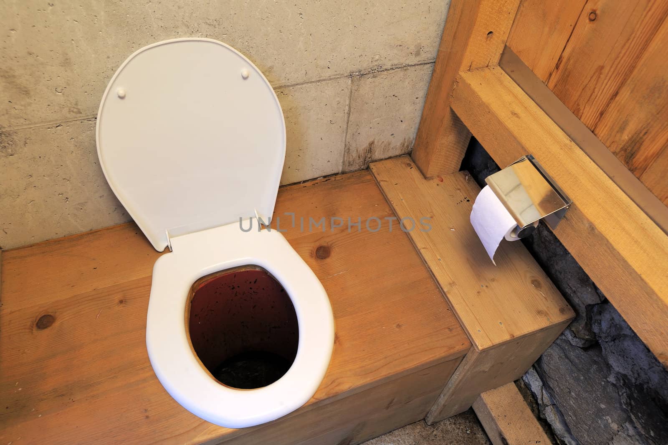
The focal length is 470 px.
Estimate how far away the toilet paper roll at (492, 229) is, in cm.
100.6
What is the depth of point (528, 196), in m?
0.940
